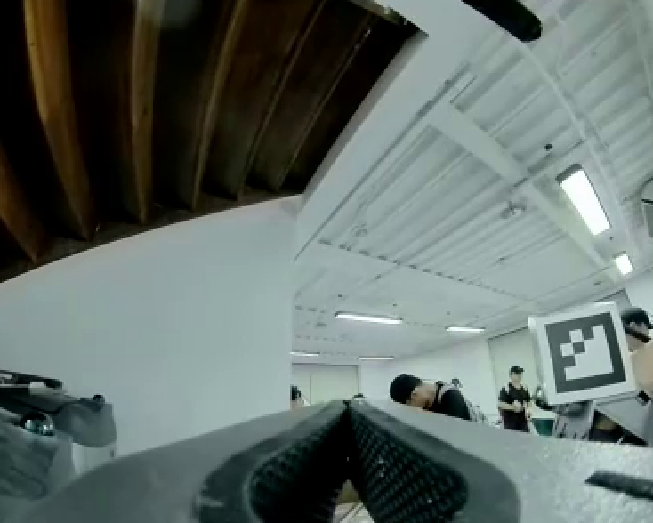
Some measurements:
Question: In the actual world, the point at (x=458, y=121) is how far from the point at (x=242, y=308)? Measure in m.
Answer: roughly 1.656 metres

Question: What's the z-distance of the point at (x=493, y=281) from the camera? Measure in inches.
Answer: roughly 137.4 inches

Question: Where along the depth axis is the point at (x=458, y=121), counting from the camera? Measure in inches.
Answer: roughly 54.0 inches

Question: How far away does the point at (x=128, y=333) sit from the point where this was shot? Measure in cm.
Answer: roughly 111.3 centimetres

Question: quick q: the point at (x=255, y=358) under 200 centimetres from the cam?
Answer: yes

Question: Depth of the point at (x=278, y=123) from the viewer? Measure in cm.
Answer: roughly 131.9 centimetres

